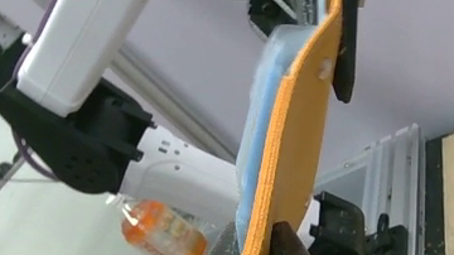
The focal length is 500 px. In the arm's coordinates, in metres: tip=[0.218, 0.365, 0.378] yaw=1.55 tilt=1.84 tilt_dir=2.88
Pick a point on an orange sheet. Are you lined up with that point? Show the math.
Orange sheet: pixel (300, 125)
Where the gripper would land if it went straight down: below the image
Gap right in the image ≈ 0.031 m
Gap up in the image ≈ 0.002 m
Image right, in the arm's axes = (cos(yaw), sin(yaw)) = (cos(1.55), sin(1.55)) = (0.021, 1.000)
Image up, in the arm's axes = (-sin(yaw), cos(yaw)) = (-1.000, 0.021)
Move = gap right · image right + gap up · image up = 0.031 · (0.021, 1.000) + 0.002 · (-1.000, 0.021) = (-0.001, 0.031) m
Goal = tip + move = (0.218, 0.365) + (-0.001, 0.031) = (0.217, 0.396) m
Length of the move = √((-0.001)² + 0.031²) = 0.031 m
Lined up (within 0.02 m)? 0.031 ≥ 0.02, so no
